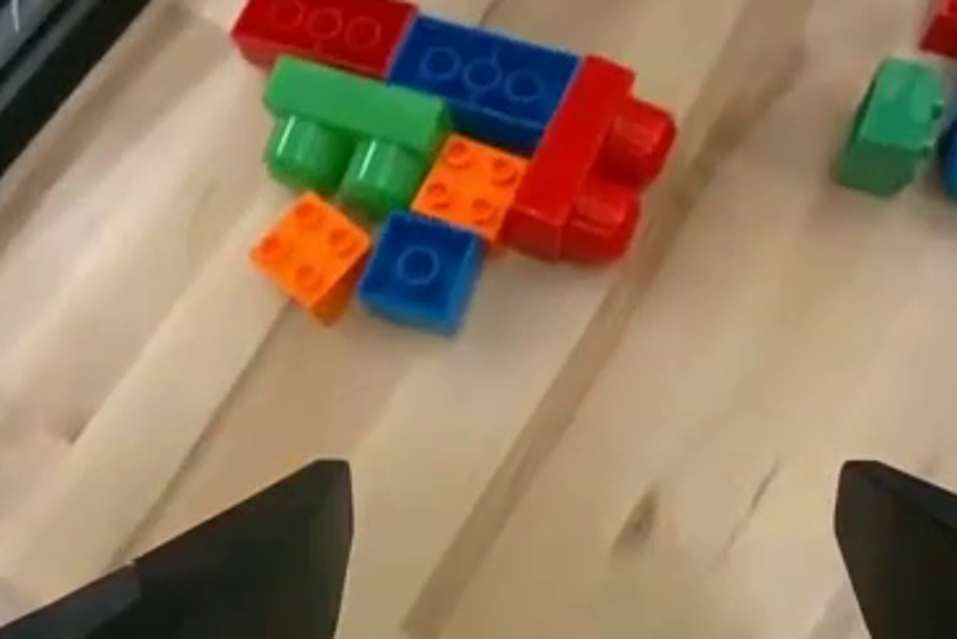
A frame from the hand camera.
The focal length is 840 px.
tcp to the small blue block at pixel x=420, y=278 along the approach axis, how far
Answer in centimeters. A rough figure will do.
17 cm.
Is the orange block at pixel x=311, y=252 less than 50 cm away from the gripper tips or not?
Yes.
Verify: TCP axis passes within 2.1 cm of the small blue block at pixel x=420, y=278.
No.
